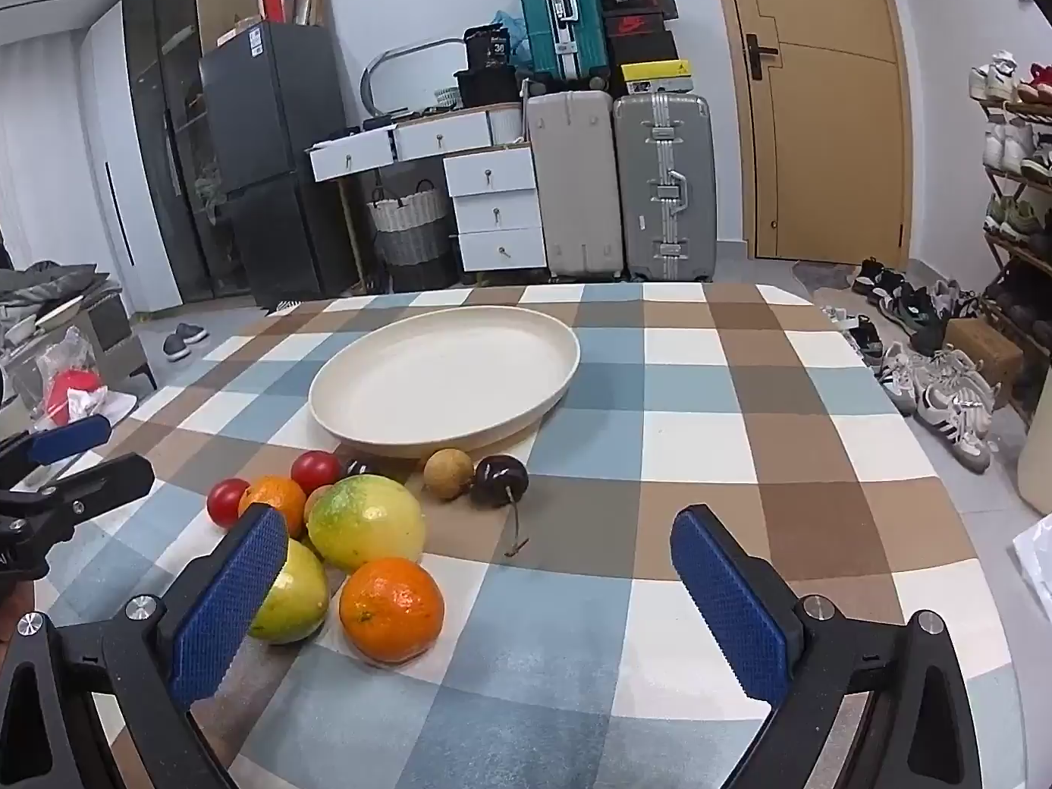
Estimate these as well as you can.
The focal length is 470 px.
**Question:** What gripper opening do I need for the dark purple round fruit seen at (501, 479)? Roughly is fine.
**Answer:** 3 cm.

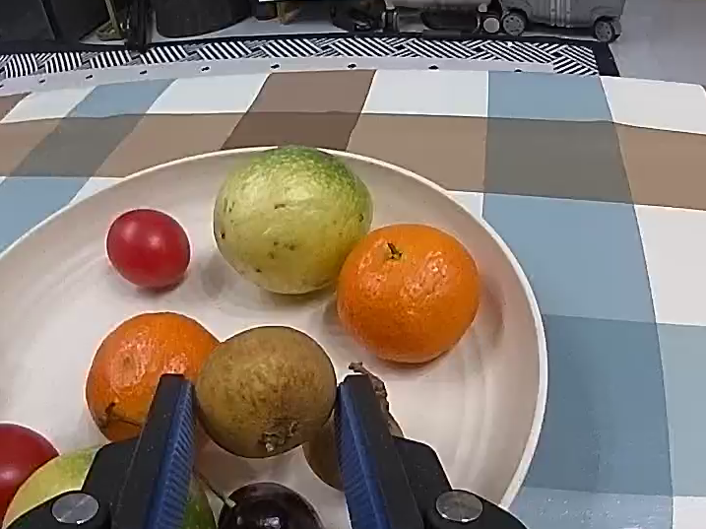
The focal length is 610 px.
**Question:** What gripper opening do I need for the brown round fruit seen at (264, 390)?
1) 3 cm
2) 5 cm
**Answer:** 1)

